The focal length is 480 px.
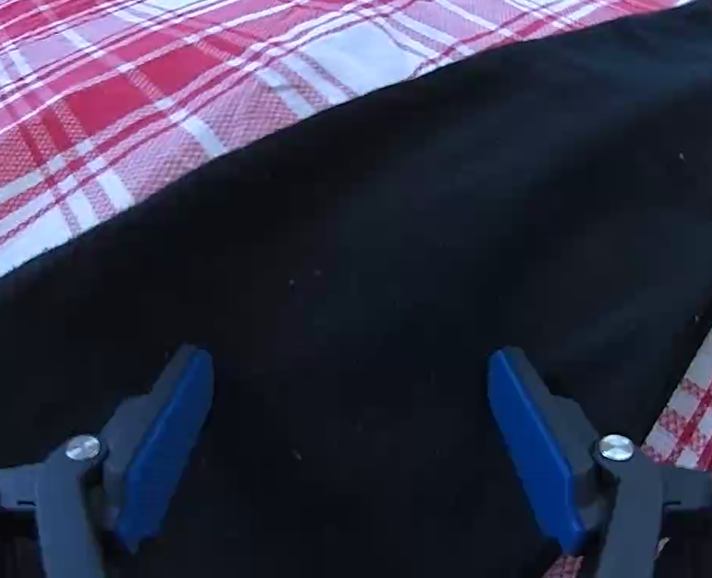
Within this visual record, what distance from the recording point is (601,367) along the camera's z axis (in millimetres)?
111

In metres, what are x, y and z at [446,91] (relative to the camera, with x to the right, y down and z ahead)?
(0.032, -0.068, 0.153)

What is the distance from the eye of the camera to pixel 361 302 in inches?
4.74

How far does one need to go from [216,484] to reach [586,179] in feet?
0.451

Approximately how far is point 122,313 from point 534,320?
107 mm

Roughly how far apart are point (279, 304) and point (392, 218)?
0.040m

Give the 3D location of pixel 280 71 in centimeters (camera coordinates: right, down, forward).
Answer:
(-3.1, -8.7, 17.5)

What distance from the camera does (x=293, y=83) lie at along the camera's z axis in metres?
0.172

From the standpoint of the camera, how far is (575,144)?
0.141 metres

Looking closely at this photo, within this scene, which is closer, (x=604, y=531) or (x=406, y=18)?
(x=604, y=531)

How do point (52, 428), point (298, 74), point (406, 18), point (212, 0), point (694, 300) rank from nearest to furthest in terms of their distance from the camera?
point (52, 428) → point (694, 300) → point (298, 74) → point (406, 18) → point (212, 0)

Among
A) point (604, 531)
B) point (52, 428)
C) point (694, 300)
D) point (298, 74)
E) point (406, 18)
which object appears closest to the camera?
point (604, 531)

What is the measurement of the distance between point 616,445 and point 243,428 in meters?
0.080

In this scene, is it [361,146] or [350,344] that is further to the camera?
[361,146]

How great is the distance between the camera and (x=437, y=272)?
12.3 centimetres

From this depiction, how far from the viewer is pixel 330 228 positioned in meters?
0.131

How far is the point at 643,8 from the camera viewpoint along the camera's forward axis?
0.249m

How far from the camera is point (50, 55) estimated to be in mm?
202

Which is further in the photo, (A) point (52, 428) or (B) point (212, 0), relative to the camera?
(B) point (212, 0)

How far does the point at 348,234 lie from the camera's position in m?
0.130

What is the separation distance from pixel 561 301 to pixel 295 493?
84mm

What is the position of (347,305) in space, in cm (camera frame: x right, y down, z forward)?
(-0.2, 0.4, 12.0)

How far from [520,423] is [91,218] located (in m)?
0.140
